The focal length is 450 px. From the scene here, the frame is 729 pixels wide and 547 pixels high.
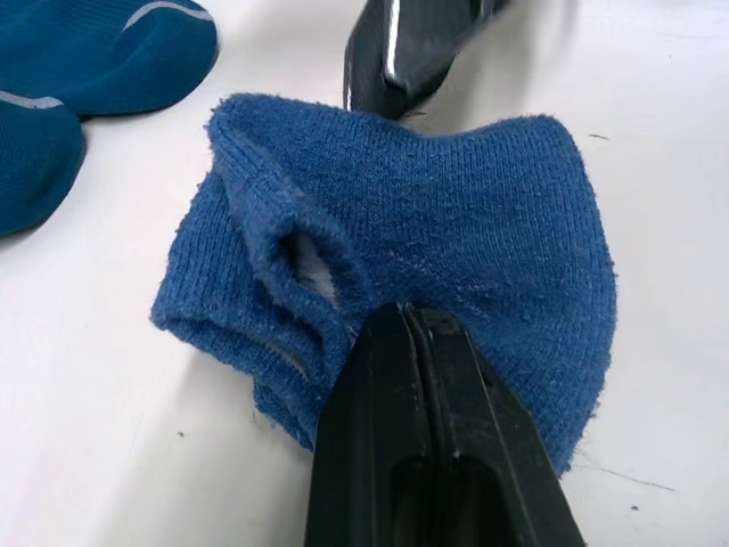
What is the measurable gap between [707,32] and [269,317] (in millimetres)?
195

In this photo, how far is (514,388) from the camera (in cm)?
8.0

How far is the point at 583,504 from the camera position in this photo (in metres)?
0.090

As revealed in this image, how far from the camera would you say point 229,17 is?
0.201 metres

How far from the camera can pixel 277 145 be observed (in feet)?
0.315

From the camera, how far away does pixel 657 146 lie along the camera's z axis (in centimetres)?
13.8

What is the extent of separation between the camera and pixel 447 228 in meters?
0.096

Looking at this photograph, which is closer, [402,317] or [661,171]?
[402,317]

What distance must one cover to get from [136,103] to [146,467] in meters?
0.129

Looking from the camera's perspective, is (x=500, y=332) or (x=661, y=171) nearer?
(x=500, y=332)

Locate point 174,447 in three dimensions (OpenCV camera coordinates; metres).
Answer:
(-0.043, 0.040, 0.103)

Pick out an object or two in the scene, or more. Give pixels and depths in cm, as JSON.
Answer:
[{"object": "knit", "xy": [456, 217], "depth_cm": 9.6}]

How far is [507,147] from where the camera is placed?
0.096 meters

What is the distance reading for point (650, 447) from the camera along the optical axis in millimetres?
94

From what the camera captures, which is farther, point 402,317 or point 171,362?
point 171,362

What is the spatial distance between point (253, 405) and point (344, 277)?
41 millimetres

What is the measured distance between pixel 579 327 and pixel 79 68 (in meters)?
0.203

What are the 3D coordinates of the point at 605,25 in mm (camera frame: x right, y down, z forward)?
(95, -96, 174)
